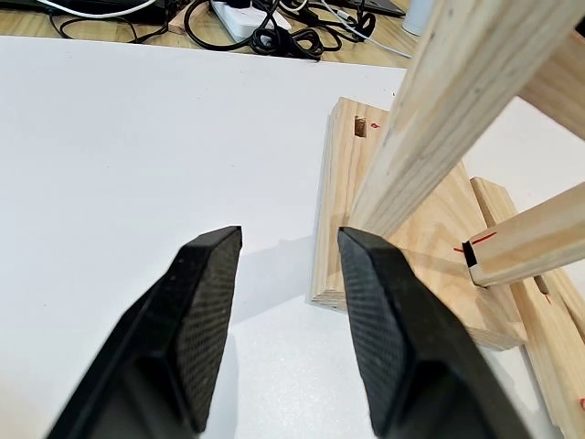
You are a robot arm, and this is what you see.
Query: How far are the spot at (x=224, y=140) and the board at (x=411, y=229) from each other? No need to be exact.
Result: distance from the spot at (x=224, y=140) to the board at (x=411, y=229) is roughly 18cm
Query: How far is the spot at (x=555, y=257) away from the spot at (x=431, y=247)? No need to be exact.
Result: The spot at (x=431, y=247) lies at a distance from the spot at (x=555, y=257) of about 7cm.
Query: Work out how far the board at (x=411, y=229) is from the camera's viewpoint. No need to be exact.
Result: Along the camera's viewing axis, the board at (x=411, y=229) is 21cm out.
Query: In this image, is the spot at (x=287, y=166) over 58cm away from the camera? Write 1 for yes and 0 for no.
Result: 0
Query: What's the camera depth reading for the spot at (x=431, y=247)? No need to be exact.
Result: The spot at (x=431, y=247) appears at a camera distance of 20cm.
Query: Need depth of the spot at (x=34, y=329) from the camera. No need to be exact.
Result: The depth at the spot at (x=34, y=329) is 14cm.
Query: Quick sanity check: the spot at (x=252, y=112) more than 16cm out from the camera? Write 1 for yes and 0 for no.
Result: 1
